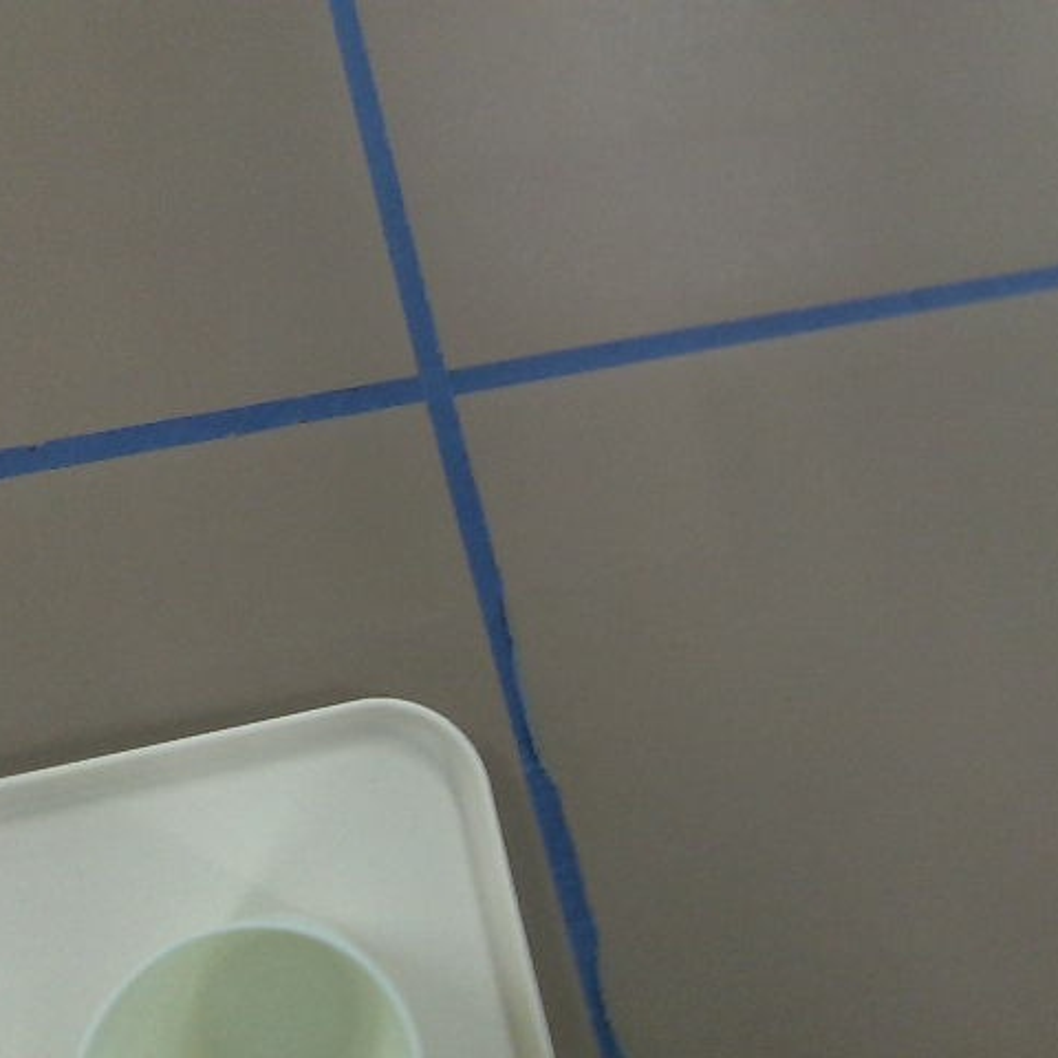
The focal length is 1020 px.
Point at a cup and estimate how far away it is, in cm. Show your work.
Position in the image: (247, 990)
Edges: (120, 989), (395, 989)
Size in pixels = 395 - 120 = 275 px
True size ~ 8.1 cm
Depth = focal length * true size / size in pixels = 1020 * 8.1 / 275 = 30.0 cm
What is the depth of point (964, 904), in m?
0.35
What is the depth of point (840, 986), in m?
0.34
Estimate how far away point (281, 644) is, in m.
0.33
